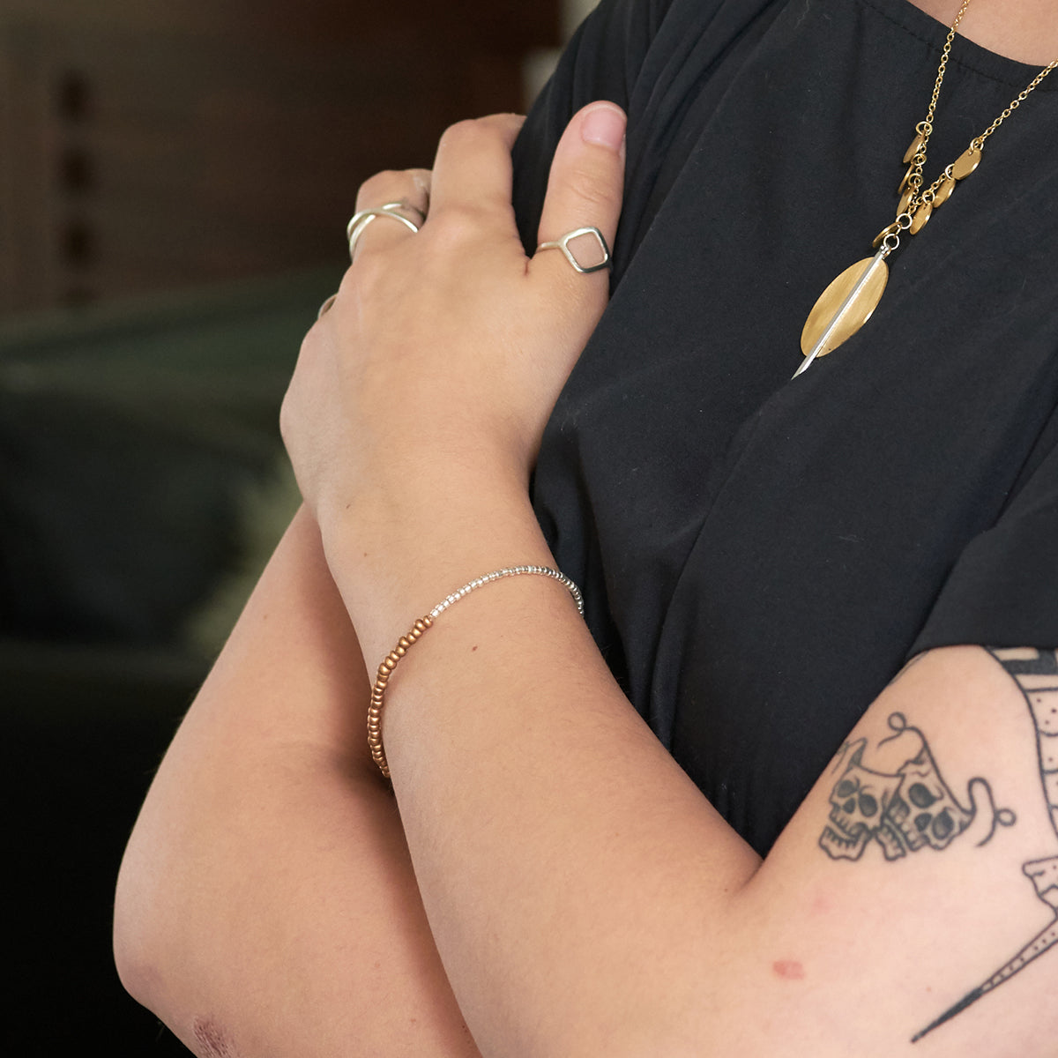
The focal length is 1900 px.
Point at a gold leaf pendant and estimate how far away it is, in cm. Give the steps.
Location: (845, 307)
Edges: (793, 376), (889, 249)
Apparent size = √((889 - 793)² + (376 - 249)²) = 159 px
True size ≈ 4.3 cm
Depth = focal length × true size / apparent size = 1900 × 4.3 / 159 = 51.4 cm
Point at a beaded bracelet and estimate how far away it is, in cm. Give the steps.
Location: (422, 628)
Edges: (367, 712), (549, 566)
Apparent size = √((549 - 367)² + (712 - 566)²) = 233 px
True size ≈ 6.2 cm
Depth = focal length × true size / apparent size = 1900 × 6.2 / 233 = 50.6 cm
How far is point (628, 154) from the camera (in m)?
0.594
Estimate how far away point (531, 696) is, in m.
0.477
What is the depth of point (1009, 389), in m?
0.472
